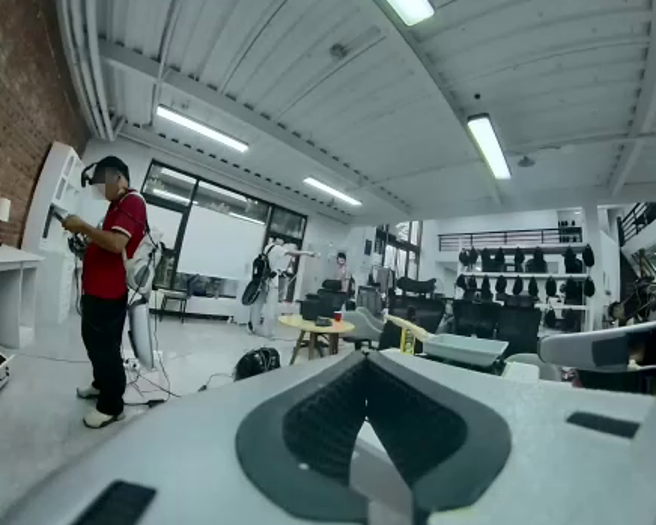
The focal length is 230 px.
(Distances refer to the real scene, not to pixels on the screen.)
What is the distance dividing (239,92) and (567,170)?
425.4 centimetres

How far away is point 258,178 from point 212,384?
11.888 ft

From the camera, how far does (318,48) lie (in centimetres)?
141.2

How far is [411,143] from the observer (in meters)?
2.437

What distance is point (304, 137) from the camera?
2.774 meters

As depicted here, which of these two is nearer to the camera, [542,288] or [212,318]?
[542,288]

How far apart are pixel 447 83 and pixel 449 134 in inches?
28.74

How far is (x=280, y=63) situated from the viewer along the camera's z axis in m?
1.619

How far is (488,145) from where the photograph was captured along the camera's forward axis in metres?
1.667

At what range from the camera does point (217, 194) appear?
13.176ft

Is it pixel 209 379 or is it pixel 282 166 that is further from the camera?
pixel 282 166

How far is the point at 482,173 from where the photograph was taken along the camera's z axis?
8.033 ft

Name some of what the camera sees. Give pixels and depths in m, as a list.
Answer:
- pan (464, 351): 0.450 m

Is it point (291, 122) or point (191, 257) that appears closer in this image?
point (291, 122)

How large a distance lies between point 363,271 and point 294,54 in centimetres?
467.8

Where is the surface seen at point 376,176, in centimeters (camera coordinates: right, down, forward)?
(78.3, -140.7, 348.6)

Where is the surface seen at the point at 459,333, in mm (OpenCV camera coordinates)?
(1343, 765, 2085)

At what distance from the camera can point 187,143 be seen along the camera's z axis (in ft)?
10.671
